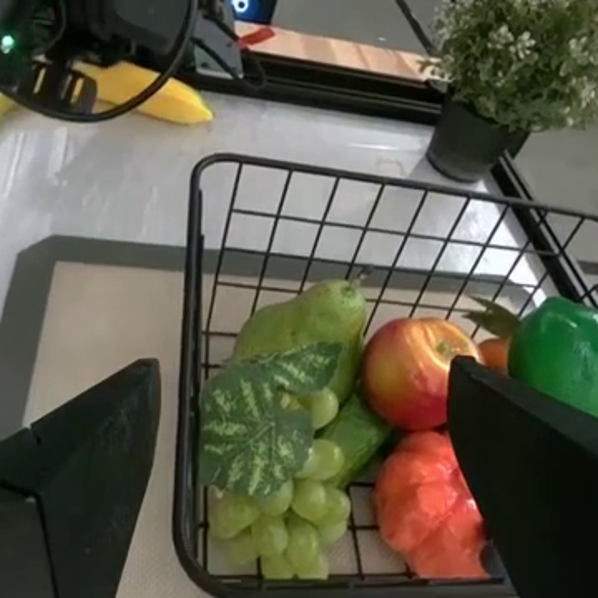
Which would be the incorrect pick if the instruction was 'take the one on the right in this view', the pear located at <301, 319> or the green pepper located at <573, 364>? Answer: the pear
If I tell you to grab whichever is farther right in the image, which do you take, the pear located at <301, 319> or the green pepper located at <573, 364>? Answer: the green pepper
